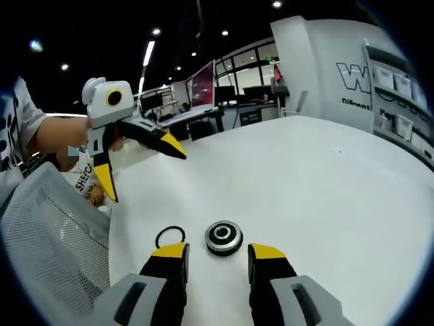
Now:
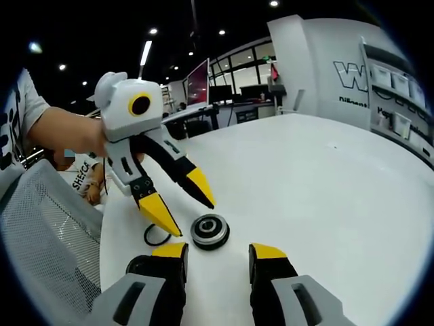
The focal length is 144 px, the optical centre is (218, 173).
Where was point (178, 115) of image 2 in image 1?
[183, 117]
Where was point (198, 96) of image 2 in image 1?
[202, 97]
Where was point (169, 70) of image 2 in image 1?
[173, 71]
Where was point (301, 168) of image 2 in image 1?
[308, 173]
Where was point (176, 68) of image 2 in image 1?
[179, 68]
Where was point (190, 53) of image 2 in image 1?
[193, 54]
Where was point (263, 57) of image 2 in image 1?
[266, 58]
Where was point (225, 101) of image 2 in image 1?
[228, 102]
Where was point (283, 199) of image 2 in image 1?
[292, 204]
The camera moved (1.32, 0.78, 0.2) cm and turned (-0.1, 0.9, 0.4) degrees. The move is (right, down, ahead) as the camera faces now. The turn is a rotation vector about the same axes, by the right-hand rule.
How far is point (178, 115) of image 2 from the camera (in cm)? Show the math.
Match in image 1: (183, 117)
Lens distortion: too large to triangulate
Depth by eye ~ 56.5 cm
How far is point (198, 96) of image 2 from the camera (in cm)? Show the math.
Match in image 1: (202, 97)
Lens distortion: too large to triangulate
Depth by eye ~ 65.3 cm
